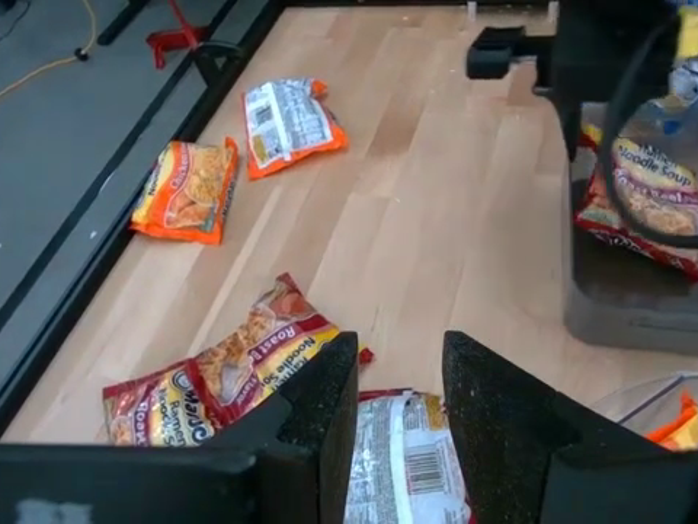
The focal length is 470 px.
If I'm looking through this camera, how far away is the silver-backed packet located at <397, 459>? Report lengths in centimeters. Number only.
32.2
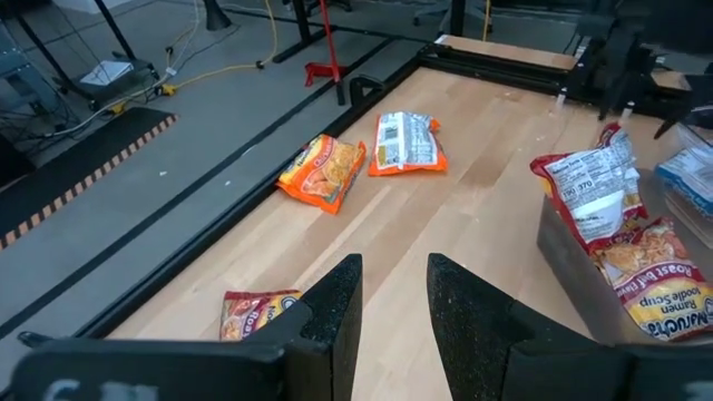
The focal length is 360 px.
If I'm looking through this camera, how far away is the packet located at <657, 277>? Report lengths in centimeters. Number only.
34.5
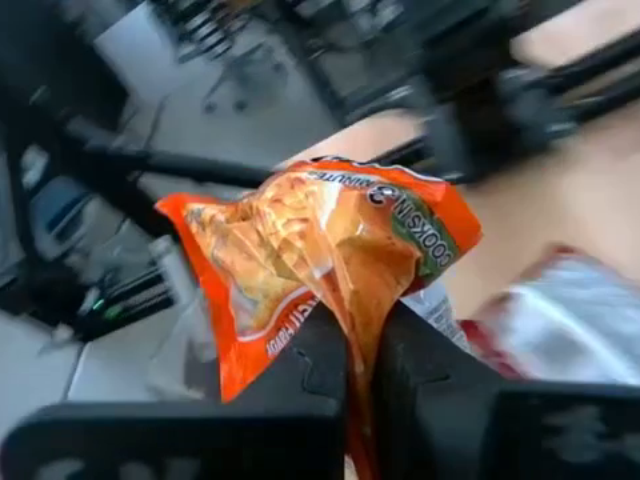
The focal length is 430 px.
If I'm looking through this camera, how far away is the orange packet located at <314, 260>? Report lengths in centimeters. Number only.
9.8
